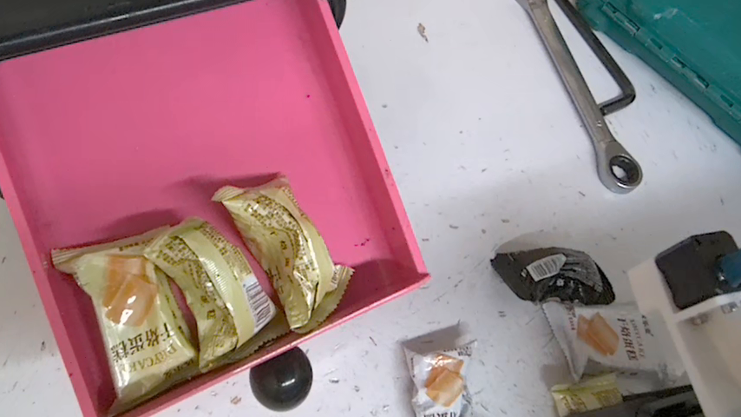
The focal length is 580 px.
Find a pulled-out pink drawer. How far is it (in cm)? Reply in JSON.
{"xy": [123, 123], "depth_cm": 29.4}
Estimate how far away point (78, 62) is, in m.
0.29
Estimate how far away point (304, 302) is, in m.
0.28
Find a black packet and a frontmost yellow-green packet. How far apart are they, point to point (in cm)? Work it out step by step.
Black packet: at (551, 272), depth ~ 39.8 cm
Frontmost yellow-green packet: at (285, 243), depth ~ 28.7 cm
Gap across the image ~ 17.8 cm
Depth gap = 39.8 - 28.7 = 11.1 cm
Total distance = sqrt(gap across the image**2 + depth gap**2) = sqrt(17.8**2 + 11.1**2) = 21.0 cm
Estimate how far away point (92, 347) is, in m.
0.28
